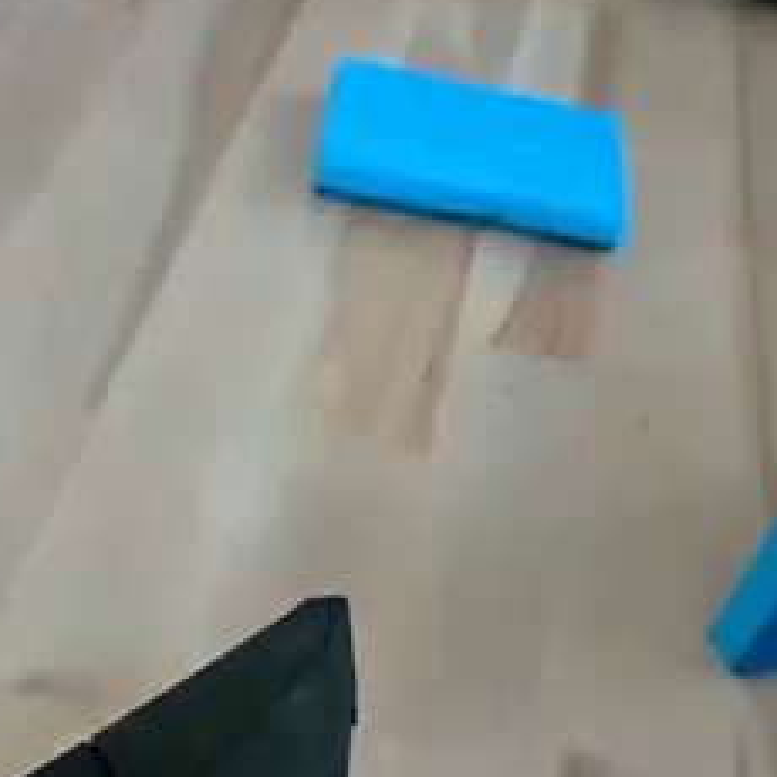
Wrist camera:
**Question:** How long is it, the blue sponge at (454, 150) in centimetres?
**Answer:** 10.3

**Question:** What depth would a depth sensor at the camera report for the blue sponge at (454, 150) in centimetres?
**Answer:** 36.8

